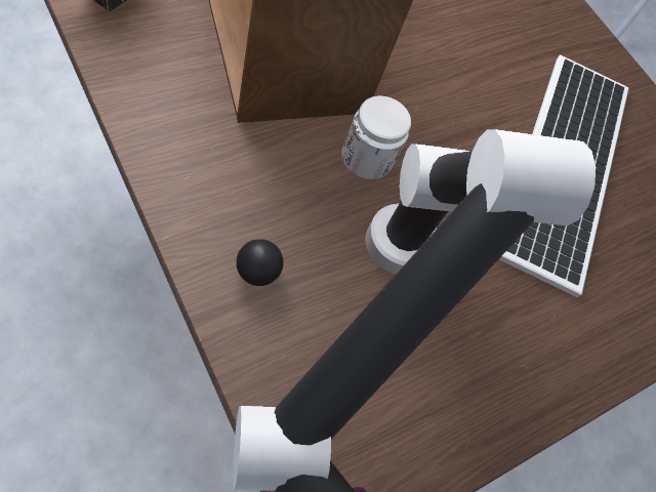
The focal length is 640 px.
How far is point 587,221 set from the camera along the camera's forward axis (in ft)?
3.026

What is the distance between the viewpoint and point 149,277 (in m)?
1.509

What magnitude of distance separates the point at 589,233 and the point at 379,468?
46.0 cm

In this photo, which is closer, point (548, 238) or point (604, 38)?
point (548, 238)

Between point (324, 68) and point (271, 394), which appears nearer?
point (271, 394)

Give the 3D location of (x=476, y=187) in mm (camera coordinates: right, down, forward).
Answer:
(122, -48, 525)

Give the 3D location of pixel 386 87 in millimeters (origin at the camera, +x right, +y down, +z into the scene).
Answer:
(91, -244, 985)

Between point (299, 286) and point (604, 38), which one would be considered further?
point (604, 38)

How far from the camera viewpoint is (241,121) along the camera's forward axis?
893mm

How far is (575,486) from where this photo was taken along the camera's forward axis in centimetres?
149.1

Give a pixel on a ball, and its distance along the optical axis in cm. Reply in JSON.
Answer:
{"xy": [259, 262], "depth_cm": 74.1}

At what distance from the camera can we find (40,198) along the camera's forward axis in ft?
5.064

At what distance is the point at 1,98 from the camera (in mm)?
1649

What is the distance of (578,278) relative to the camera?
34.35 inches

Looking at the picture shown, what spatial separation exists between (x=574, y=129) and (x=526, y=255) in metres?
0.265

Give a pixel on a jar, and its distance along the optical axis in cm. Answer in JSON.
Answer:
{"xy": [376, 137], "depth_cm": 81.6}

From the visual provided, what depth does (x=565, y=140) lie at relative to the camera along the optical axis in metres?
0.510

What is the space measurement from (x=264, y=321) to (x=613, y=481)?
1163 mm

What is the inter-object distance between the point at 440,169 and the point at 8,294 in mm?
1144
